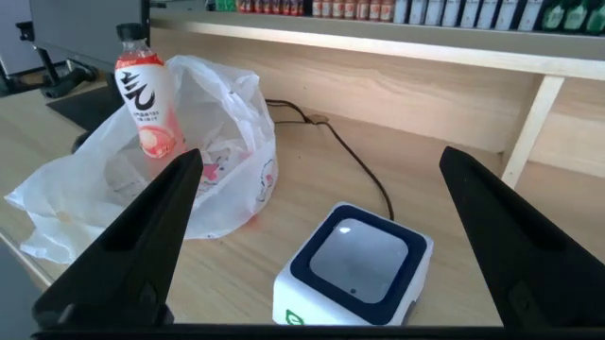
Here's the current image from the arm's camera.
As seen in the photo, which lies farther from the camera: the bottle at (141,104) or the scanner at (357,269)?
The bottle.
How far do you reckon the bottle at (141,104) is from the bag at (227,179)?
About 0.151 metres.
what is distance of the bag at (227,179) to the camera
About 0.379 metres.
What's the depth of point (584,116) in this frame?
About 0.398 metres.
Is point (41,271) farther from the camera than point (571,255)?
Yes.
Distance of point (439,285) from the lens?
About 0.298 metres.
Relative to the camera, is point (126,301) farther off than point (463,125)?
No.
